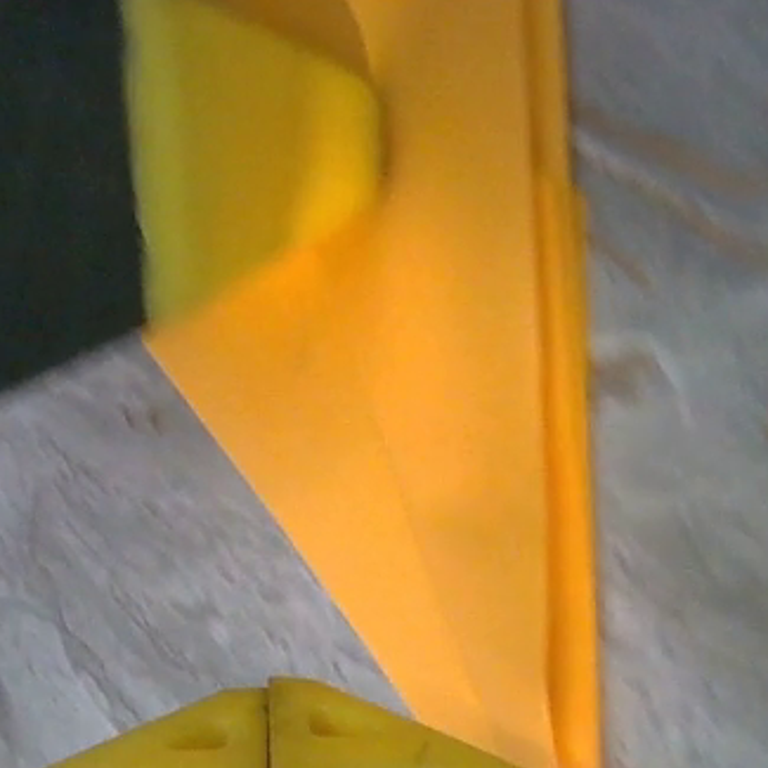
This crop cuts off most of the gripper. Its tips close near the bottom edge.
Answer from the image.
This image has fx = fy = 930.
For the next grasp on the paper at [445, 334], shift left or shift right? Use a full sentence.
The paper at [445, 334] is positioned to the gripper's right.
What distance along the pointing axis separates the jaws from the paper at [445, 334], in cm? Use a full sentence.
Along the tool axis, the paper at [445, 334] sits beyond the tool tip by 3.9cm.
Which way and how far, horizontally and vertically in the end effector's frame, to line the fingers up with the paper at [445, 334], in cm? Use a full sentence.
The sideways and vertical offset from the gripper's axis to the paper at [445, 334] is 2.3cm right and 2.7cm up.
